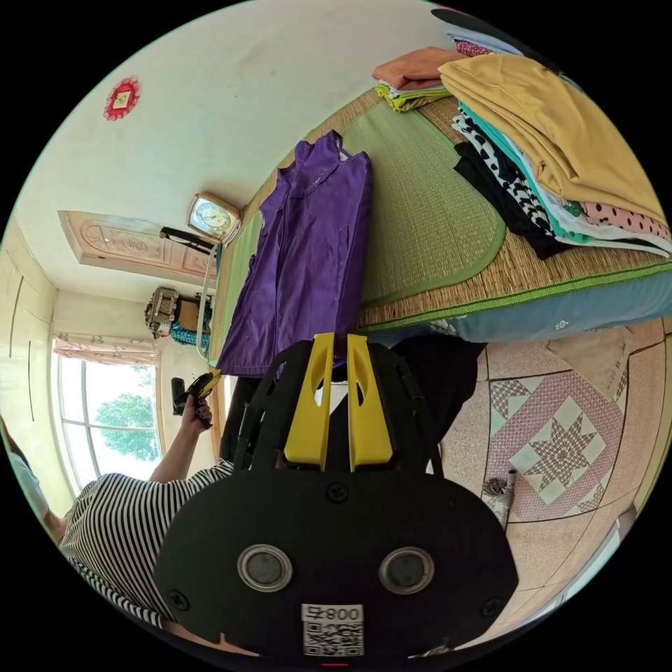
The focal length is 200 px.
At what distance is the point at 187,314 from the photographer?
229.5cm

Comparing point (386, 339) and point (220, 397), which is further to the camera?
point (220, 397)

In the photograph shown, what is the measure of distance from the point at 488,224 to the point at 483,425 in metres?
0.787

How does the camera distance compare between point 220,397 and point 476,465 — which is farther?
point 220,397

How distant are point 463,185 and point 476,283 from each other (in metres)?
0.188

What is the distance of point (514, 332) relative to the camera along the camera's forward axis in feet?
0.791

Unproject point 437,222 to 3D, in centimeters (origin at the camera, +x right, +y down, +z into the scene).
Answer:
(16.1, -19.3, 26.3)

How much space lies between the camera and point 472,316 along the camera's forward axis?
23.7 centimetres

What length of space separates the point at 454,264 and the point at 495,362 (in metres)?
0.649

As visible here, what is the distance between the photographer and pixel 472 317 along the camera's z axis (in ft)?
0.785

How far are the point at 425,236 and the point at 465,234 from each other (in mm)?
66

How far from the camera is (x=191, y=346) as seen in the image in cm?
284.7

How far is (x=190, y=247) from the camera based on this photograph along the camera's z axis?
4.505ft

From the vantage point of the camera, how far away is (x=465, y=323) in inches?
10.20

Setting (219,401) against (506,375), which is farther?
(219,401)

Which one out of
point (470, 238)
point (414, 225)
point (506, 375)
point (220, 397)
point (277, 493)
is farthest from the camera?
point (220, 397)

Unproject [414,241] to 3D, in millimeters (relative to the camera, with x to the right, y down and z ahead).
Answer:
(125, -165, 291)

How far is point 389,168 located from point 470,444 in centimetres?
102.0

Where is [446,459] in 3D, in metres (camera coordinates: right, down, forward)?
(0.499, 0.551, 0.729)

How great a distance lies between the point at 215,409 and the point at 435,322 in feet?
12.509

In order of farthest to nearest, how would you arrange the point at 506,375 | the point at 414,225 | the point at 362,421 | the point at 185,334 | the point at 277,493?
the point at 185,334
the point at 506,375
the point at 414,225
the point at 362,421
the point at 277,493

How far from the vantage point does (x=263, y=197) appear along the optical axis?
883 mm

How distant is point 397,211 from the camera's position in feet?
1.046
